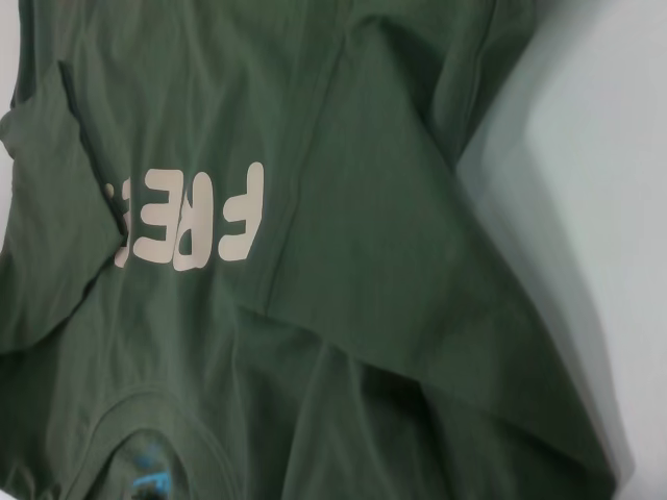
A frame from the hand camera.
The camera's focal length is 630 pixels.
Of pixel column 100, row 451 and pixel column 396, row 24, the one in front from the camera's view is pixel column 396, row 24.
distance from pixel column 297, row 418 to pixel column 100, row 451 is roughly 181 millimeters
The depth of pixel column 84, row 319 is 416 millimeters.
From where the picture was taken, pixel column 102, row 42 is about 426 millimeters away.
